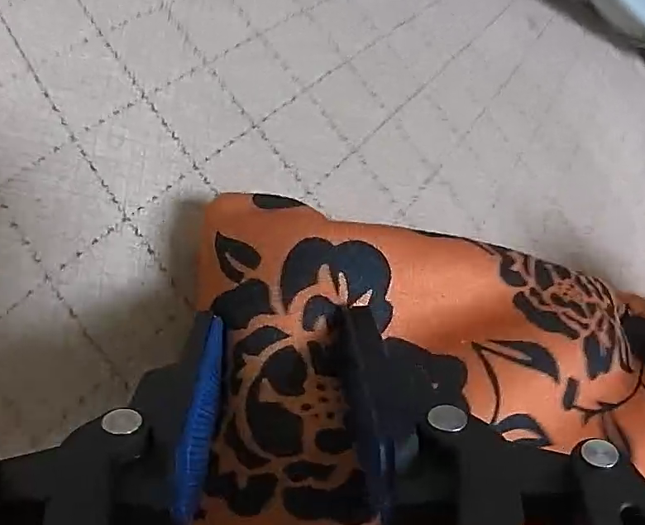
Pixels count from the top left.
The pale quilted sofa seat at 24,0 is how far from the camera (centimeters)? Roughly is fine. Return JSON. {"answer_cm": 18}
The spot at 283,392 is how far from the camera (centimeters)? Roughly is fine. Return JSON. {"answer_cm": 12}
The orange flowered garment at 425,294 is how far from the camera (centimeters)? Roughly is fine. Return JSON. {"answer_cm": 16}
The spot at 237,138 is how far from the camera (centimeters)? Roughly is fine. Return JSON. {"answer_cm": 21}
